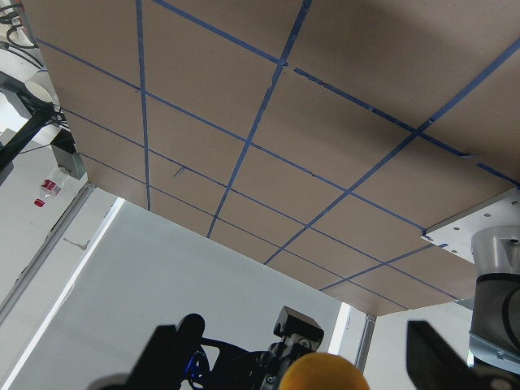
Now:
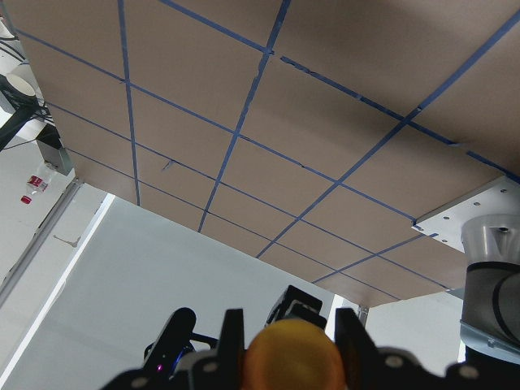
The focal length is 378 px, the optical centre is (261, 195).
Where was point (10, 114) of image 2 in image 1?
[26, 119]
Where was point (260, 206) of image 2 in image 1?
[269, 213]
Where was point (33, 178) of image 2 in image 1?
[47, 182]
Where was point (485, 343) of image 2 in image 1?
[494, 354]
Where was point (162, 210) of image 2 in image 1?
[172, 216]
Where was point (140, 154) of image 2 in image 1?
[152, 160]
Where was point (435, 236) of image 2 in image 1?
[445, 246]
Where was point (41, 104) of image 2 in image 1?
[57, 110]
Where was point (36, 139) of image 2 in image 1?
[51, 144]
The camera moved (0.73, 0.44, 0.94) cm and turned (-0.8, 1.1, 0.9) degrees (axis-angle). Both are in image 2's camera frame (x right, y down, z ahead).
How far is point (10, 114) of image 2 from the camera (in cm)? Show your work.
In image 1: (26, 119)
Lens distortion: small
Without the rotation = (26, 119) rotated by (0.8, -1.1, -0.9) degrees = (14, 116)
Shift in x = 14 - 10 = 4 px, too small to triangulate
Estimated depth ≈ 120.7 cm
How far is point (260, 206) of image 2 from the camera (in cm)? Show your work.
In image 1: (269, 213)
Lens distortion: small
Without the rotation = (269, 213) rotated by (0.8, -1.1, -0.9) degrees = (262, 208)
Shift in x = 262 - 260 = 2 px, too small to triangulate
Estimated depth ≈ 104.7 cm
